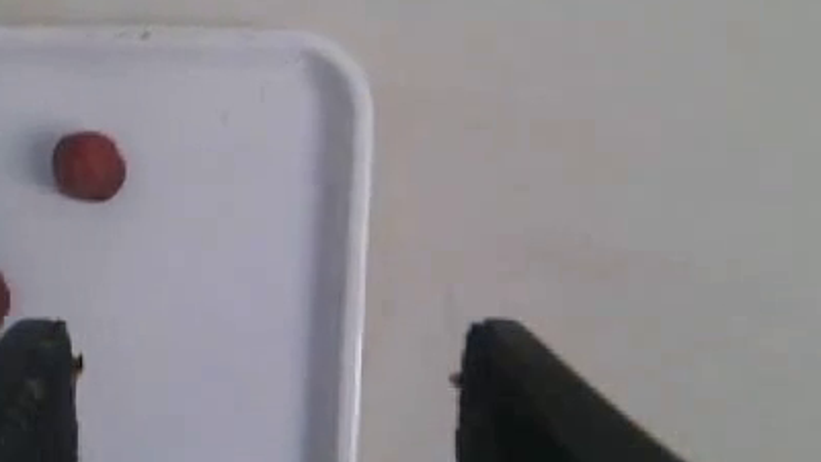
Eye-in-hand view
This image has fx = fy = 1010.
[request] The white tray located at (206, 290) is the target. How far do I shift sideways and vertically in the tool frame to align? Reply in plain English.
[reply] Move 0.019 meters left and 0.105 meters down.
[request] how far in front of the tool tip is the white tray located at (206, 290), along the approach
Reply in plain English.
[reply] About 0.205 meters, forward only.
